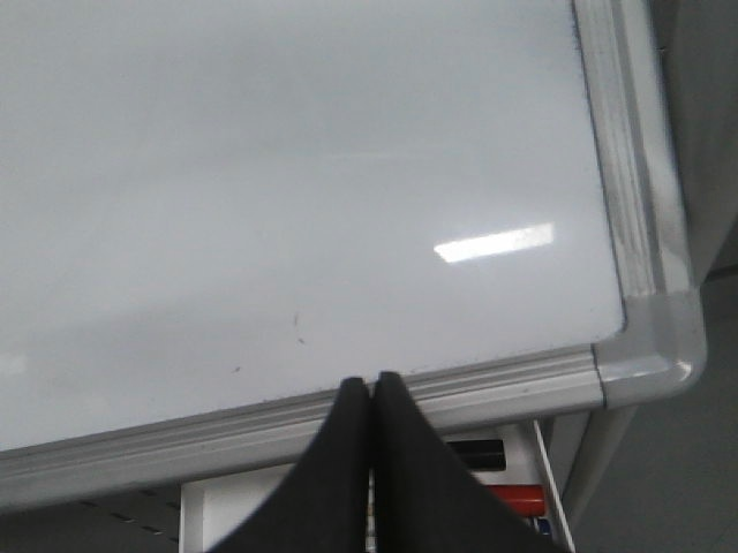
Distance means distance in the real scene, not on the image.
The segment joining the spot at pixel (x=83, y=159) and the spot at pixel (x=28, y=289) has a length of 47 mm.
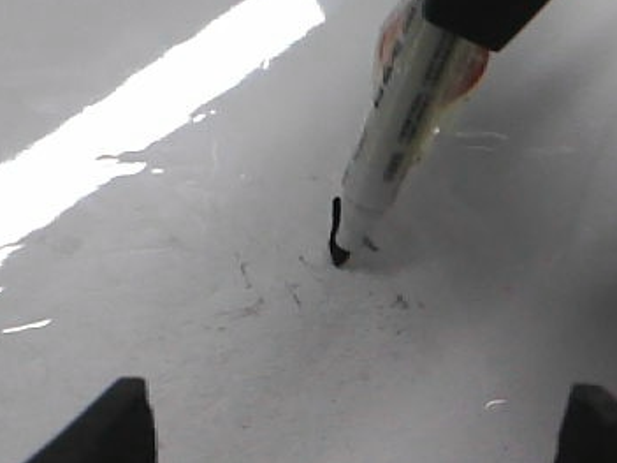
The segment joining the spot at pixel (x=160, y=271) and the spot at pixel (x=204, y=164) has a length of 35 mm.
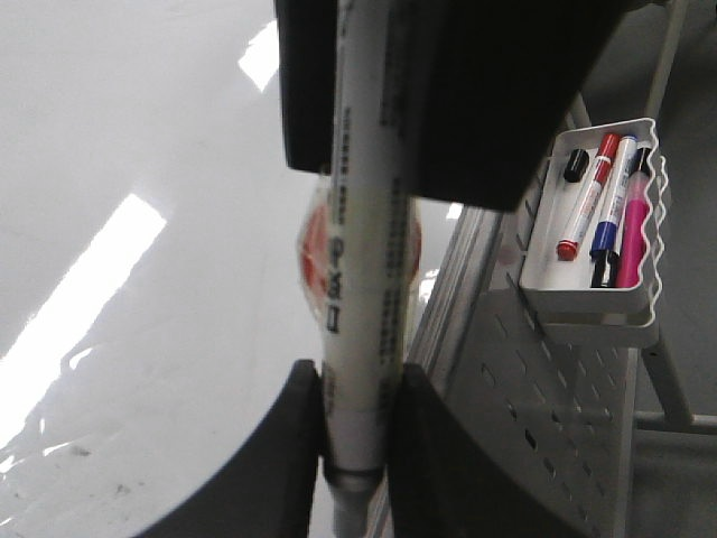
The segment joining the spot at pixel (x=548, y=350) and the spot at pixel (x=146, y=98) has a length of 383 mm.
